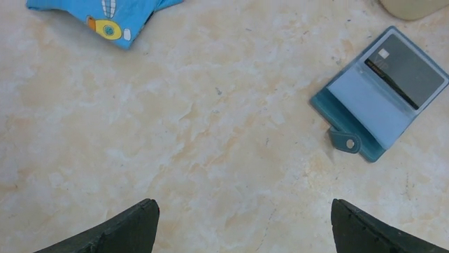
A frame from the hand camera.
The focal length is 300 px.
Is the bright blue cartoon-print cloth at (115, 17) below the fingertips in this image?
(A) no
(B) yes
A
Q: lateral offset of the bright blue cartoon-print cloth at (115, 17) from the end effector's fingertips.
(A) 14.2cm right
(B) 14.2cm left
B
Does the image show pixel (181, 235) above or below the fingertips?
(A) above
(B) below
B
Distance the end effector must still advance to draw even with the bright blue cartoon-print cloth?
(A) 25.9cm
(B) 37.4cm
A
